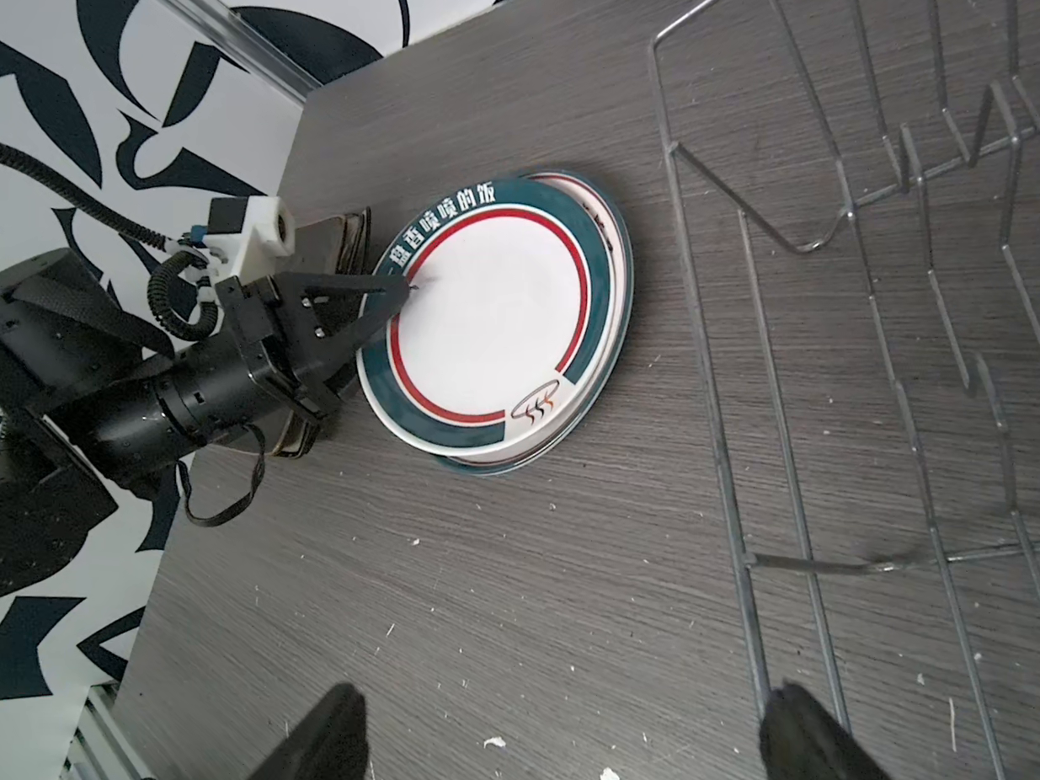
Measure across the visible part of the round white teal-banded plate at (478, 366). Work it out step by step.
Physical size ≈ 18.4 cm
Edge pixels: (463, 455), (518, 179)
Apparent size = √((518 - 463)² + (455 - 179)²) = 281 px
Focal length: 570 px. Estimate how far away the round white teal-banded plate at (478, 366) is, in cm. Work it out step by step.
Distance from the camera = focal length × physical size / apparent size = 570 × 18.4 / 281 = 37.3 cm
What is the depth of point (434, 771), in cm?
34.1
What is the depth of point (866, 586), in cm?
23.8
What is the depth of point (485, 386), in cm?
37.4
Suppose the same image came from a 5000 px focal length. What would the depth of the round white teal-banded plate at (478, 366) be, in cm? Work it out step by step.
Distance from the camera = focal length × physical size / apparent size = 5000 × 18.4 / 281 = 327.4 cm
